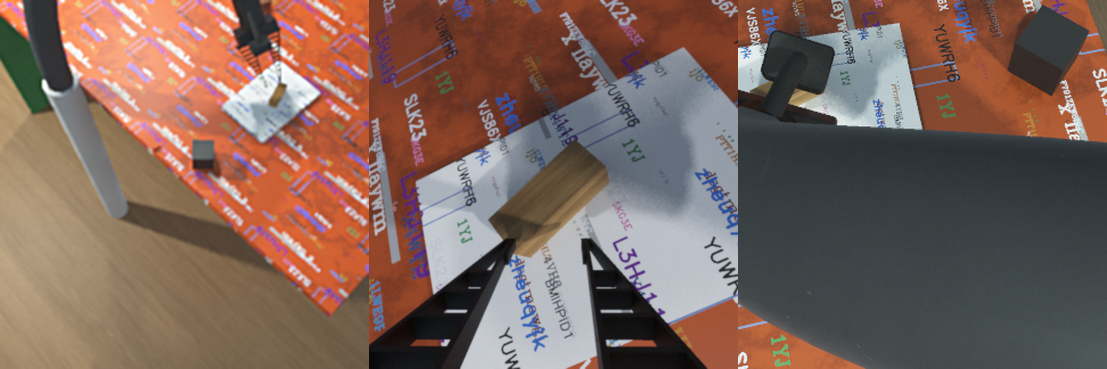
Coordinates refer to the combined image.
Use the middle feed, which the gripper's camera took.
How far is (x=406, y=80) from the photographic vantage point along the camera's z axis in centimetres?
25.0

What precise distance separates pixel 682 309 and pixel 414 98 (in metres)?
0.257

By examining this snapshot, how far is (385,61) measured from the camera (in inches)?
10.57

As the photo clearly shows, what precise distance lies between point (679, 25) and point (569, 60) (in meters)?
0.084

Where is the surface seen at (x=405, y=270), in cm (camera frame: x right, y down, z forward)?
(-9.9, 5.8, 18.0)

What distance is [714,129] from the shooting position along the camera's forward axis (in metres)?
0.142

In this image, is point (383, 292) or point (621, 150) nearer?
point (621, 150)

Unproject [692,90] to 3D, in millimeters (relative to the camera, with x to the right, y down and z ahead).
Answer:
(84, -57, 153)

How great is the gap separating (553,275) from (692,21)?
0.653 ft

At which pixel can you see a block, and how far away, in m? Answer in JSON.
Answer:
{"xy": [551, 199], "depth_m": 0.130}

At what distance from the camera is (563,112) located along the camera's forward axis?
0.174 m

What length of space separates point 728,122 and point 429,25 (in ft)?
0.940

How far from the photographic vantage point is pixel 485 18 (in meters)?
0.249

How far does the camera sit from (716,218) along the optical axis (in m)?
0.126

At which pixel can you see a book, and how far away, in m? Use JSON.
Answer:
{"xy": [652, 217], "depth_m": 0.135}

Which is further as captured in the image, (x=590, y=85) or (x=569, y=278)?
(x=590, y=85)

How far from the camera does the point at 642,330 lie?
0.068 m

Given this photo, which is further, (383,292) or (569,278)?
(383,292)

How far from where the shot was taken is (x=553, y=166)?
0.135m
